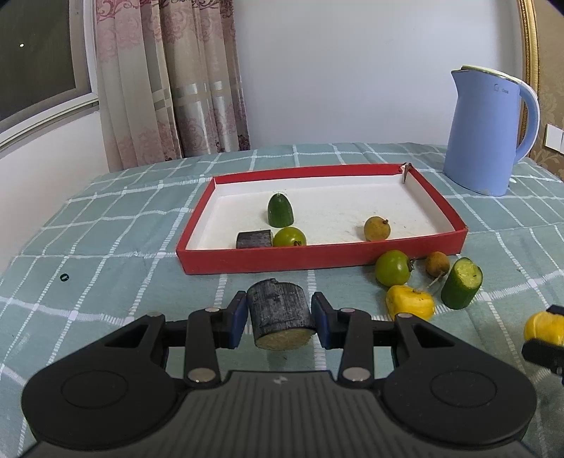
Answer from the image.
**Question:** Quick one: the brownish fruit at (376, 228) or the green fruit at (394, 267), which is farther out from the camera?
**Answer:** It's the brownish fruit.

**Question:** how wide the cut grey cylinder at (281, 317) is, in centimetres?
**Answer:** Just about 2.9 centimetres.

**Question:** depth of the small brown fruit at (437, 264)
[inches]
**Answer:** The small brown fruit at (437, 264) sits about 8.9 inches away.

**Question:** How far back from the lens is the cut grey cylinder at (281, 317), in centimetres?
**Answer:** Estimated at 12.0 centimetres.

